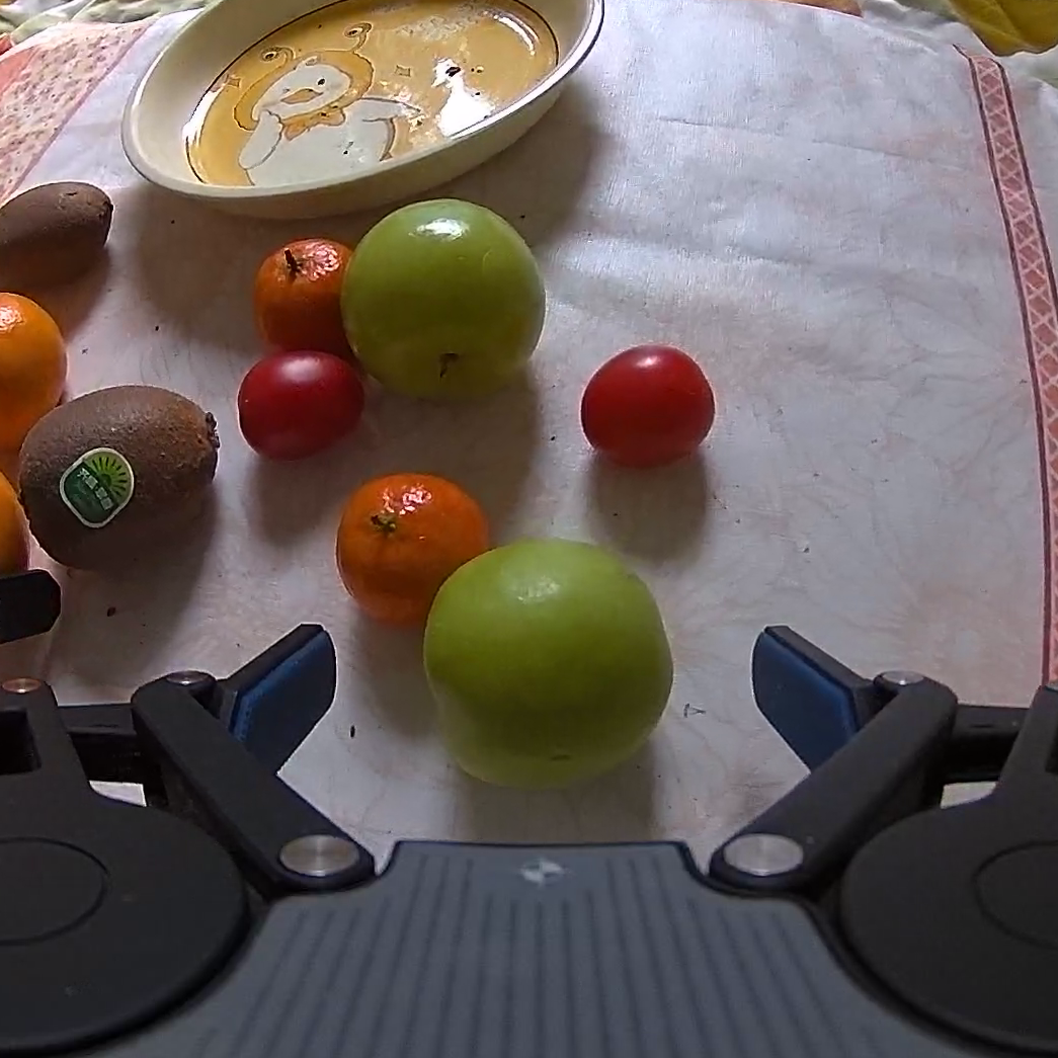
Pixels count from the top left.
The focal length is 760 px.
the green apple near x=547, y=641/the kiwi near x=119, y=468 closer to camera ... green apple
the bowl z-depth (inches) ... 11.3
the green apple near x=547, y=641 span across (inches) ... 1.7
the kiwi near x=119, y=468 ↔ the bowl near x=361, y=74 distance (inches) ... 8.0
